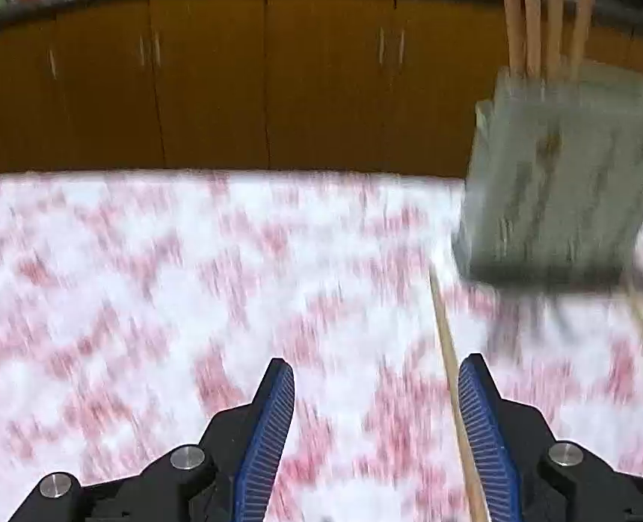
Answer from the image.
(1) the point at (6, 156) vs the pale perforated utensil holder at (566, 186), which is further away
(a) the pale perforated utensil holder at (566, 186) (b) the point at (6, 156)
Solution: (b) the point at (6, 156)
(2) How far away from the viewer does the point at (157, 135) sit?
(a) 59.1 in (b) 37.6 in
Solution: (a) 59.1 in
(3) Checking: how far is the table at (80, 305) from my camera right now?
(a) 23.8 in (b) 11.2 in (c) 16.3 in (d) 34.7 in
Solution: (b) 11.2 in
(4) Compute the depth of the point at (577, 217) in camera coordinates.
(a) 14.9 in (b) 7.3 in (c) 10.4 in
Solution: (c) 10.4 in
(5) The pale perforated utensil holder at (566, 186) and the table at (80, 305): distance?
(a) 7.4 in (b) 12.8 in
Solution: (b) 12.8 in
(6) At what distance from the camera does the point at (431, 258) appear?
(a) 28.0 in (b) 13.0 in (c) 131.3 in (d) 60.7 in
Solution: (b) 13.0 in
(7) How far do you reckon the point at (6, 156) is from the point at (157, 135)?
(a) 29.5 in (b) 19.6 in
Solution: (a) 29.5 in
